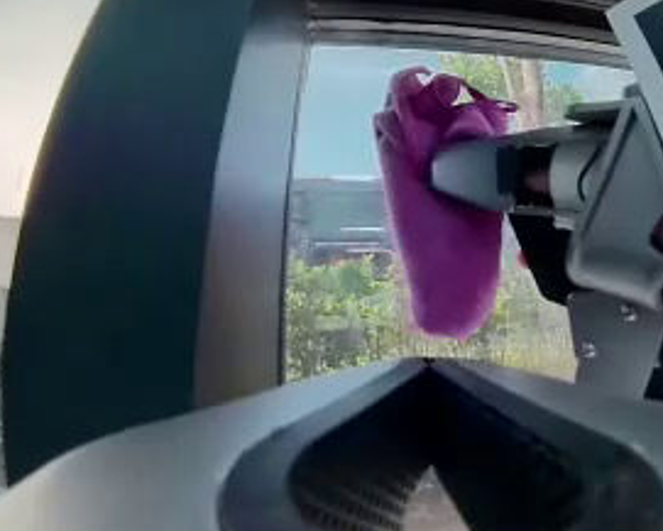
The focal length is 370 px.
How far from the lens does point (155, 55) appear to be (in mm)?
119

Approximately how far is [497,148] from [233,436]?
12.5 centimetres

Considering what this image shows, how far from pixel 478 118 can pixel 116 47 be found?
16.8 centimetres

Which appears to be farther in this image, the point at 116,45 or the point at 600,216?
the point at 116,45

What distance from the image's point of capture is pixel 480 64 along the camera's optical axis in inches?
10.67

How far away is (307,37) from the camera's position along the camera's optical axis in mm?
247

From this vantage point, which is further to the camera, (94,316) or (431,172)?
(431,172)

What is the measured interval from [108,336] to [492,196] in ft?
0.456

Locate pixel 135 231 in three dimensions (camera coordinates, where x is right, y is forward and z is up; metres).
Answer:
(-0.059, 0.110, 0.008)

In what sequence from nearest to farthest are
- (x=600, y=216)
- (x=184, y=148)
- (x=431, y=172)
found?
1. (x=600, y=216)
2. (x=184, y=148)
3. (x=431, y=172)

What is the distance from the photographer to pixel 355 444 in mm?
86

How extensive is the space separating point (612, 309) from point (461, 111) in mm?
128

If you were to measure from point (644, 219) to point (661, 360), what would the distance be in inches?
2.15

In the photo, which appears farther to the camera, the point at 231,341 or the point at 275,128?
the point at 275,128

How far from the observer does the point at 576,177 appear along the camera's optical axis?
0.331 feet

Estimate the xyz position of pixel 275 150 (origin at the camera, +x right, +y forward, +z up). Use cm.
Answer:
(-3.0, 18.7, 5.8)

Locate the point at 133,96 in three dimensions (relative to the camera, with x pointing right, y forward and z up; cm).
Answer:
(-7.1, 11.7, 5.4)

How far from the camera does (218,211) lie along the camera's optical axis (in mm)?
116

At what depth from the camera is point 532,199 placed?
0.125m

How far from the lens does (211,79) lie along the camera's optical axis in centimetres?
11.5

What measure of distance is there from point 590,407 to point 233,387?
112 mm

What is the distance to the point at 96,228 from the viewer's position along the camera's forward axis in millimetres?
111

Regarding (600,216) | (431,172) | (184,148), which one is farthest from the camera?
(431,172)
